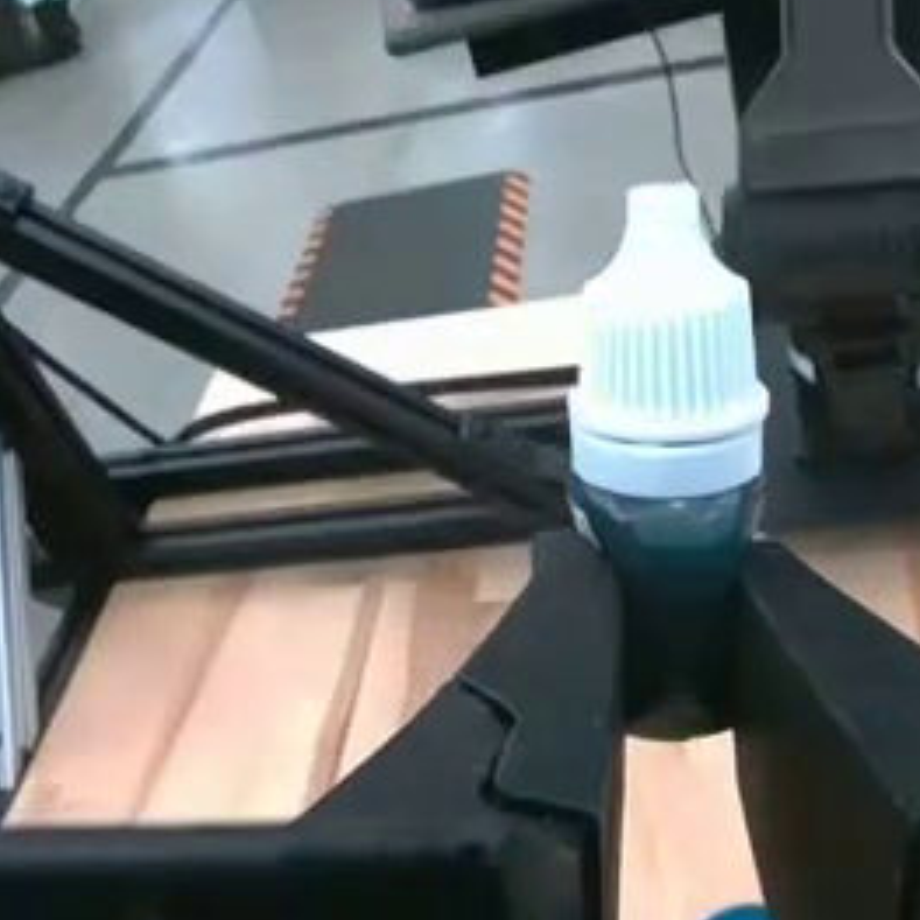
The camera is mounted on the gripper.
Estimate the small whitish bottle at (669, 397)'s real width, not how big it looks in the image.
Somewhere near 1.6 centimeters.
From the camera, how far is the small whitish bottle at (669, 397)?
Somewhere near 9.3 centimeters.
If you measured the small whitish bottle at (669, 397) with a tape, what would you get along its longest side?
It measures roughly 4.9 centimeters.
